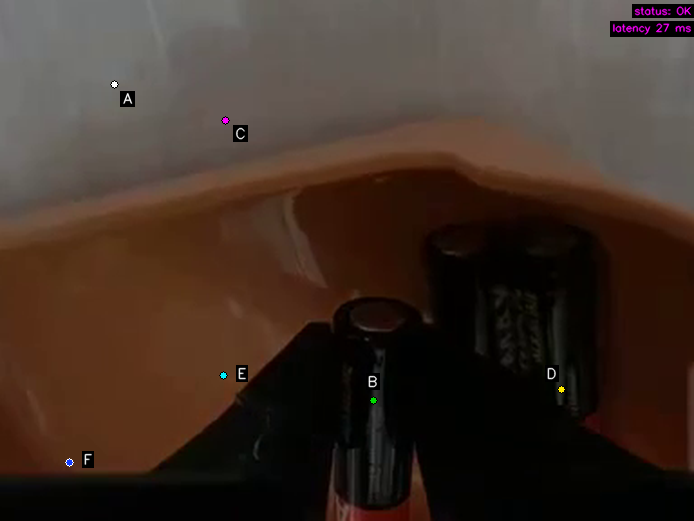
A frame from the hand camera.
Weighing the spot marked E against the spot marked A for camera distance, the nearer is the spot marked A.
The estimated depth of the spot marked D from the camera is 3.9 inches.
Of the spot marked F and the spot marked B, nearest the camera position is the spot marked B.
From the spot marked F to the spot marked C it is 3.8 inches.
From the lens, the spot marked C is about 4.2 inches away.
